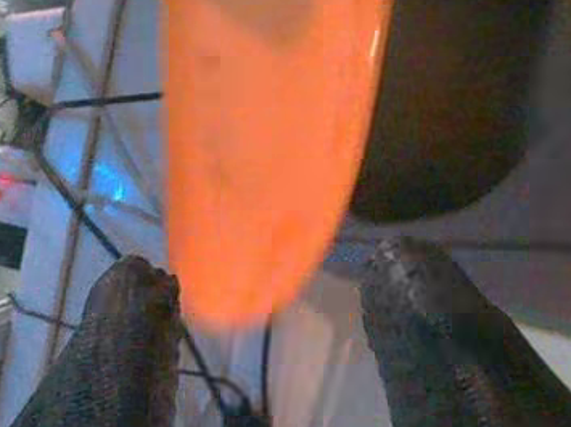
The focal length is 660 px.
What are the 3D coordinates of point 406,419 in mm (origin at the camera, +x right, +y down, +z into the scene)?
(15, 26, 83)

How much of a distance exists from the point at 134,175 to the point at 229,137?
1.247ft

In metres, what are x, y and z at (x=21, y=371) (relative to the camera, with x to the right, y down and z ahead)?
(-0.234, 0.141, 0.557)

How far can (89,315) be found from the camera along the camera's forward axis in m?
0.080

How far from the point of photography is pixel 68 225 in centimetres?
56.1

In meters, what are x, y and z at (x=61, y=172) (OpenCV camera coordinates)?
(-0.197, -0.036, 0.563)

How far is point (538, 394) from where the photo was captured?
0.223 feet

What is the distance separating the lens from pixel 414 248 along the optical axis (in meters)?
0.094

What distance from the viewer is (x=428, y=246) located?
95mm

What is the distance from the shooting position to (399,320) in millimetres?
87

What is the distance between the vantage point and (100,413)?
0.064m

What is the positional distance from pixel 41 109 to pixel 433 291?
573mm

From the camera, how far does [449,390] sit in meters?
0.072

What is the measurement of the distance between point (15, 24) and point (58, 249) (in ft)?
0.649

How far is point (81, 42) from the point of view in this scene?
0.563 meters
